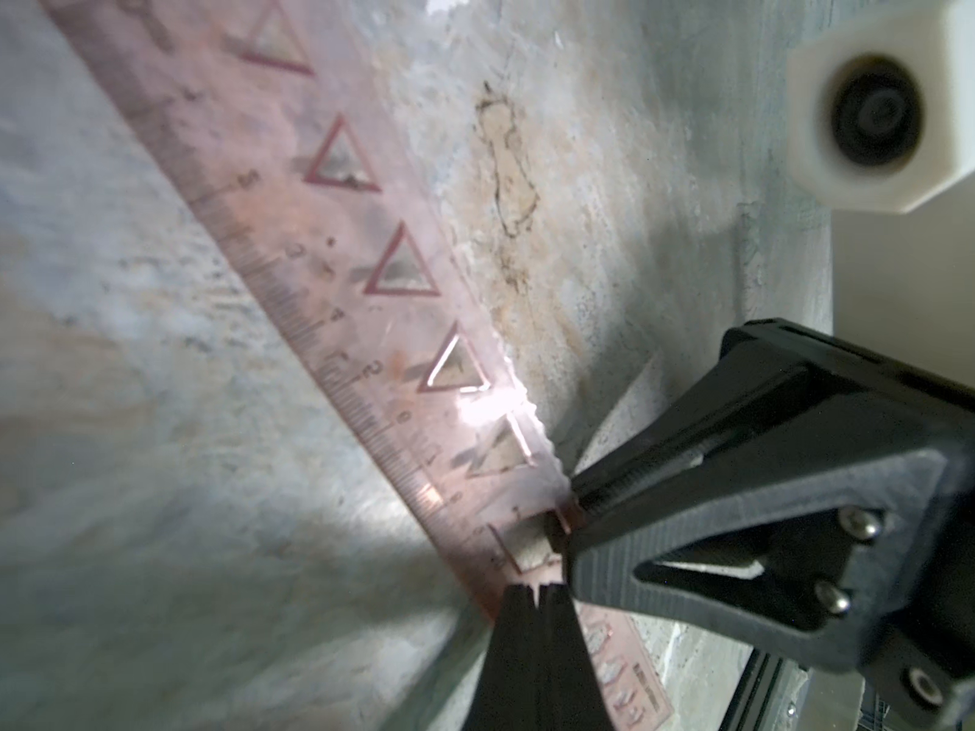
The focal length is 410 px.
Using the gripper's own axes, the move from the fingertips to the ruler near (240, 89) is 0.04 m left, 0.10 m up and 0.01 m forward.
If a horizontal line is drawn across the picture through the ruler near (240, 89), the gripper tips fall below it.
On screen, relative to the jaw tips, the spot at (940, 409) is higher.
